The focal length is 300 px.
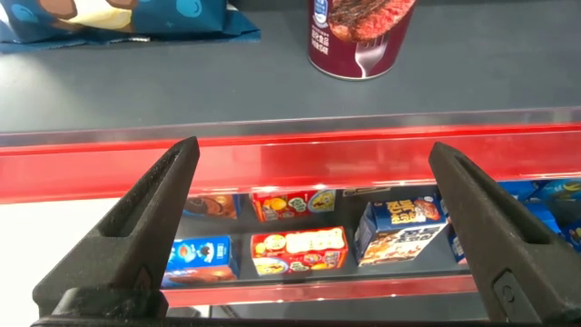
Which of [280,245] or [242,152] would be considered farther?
[280,245]

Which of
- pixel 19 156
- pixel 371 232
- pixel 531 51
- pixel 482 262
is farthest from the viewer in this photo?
pixel 371 232

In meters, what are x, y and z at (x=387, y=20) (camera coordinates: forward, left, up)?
(0.176, -0.058, 0.088)

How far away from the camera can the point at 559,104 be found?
195 mm

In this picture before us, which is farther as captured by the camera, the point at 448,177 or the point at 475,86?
the point at 475,86

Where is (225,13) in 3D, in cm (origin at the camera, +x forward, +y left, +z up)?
(23.1, 5.1, 12.1)

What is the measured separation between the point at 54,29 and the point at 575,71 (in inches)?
15.22

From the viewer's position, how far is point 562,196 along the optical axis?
21.39 inches

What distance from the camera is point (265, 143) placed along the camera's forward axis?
19.1 cm

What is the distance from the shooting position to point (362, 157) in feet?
0.648

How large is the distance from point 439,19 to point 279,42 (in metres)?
0.142

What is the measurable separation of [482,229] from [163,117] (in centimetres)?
18.4

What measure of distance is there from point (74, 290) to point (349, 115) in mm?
166

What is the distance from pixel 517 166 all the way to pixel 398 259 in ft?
1.083

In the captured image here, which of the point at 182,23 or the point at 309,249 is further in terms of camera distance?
the point at 309,249

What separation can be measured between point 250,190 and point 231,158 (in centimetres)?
2.5

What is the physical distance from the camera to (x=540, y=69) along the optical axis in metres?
0.217

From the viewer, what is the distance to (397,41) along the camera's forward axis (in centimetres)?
19.3

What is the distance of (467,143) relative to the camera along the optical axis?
0.194 m

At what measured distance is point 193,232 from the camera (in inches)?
21.18

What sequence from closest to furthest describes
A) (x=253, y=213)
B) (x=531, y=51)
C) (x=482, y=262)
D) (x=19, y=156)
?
(x=482, y=262)
(x=19, y=156)
(x=531, y=51)
(x=253, y=213)

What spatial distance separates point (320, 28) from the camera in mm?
191

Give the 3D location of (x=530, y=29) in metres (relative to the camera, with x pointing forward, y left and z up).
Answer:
(0.246, -0.202, 0.116)
